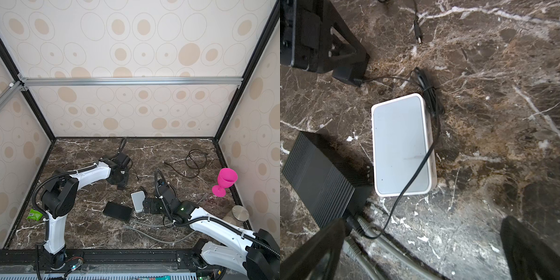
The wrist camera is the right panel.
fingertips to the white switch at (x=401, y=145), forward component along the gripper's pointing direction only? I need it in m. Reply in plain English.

The along-axis distance from the fingertips to the white switch at (x=401, y=145) works out to 0.096 m.

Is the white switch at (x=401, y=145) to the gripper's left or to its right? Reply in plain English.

Relative to the gripper, the white switch at (x=401, y=145) is on the left.

